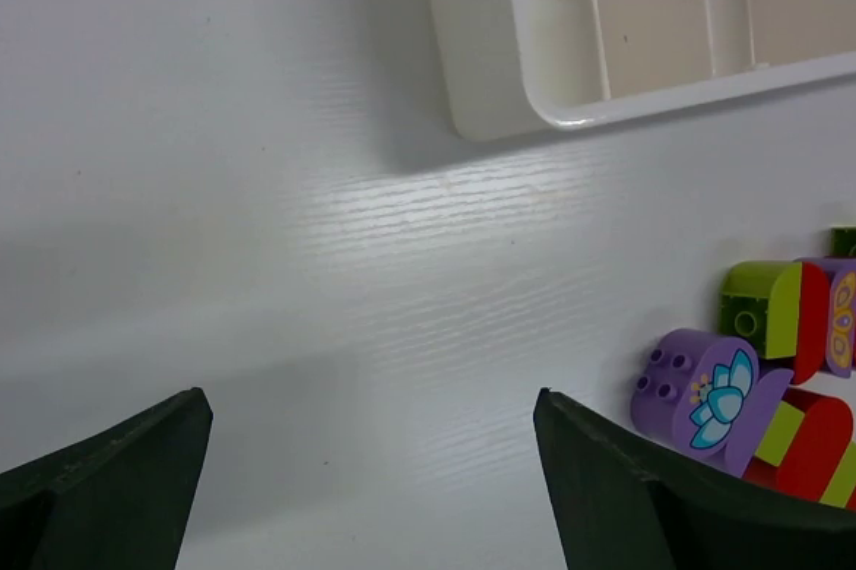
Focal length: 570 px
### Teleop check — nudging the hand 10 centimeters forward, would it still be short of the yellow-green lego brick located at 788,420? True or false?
false

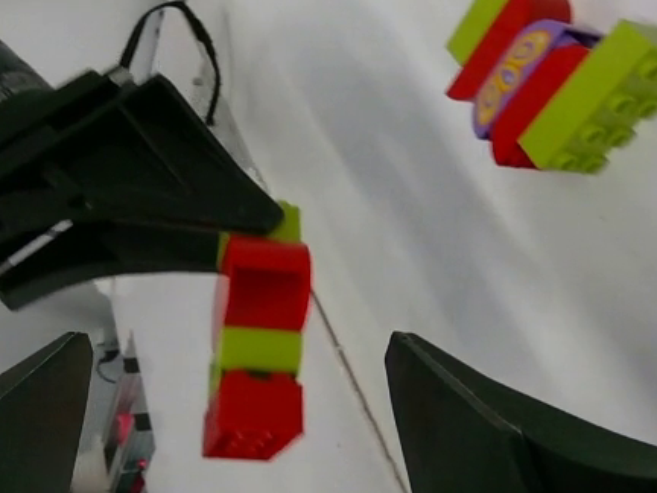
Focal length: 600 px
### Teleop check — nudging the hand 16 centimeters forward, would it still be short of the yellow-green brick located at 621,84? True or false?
false

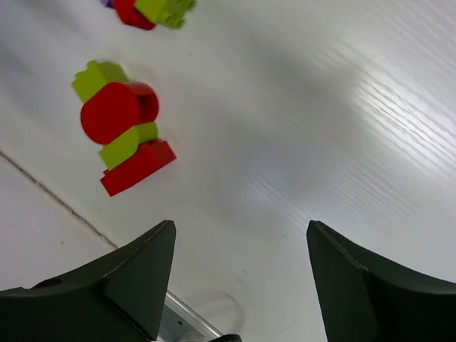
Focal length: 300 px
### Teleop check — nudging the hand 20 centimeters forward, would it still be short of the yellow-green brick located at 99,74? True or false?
false

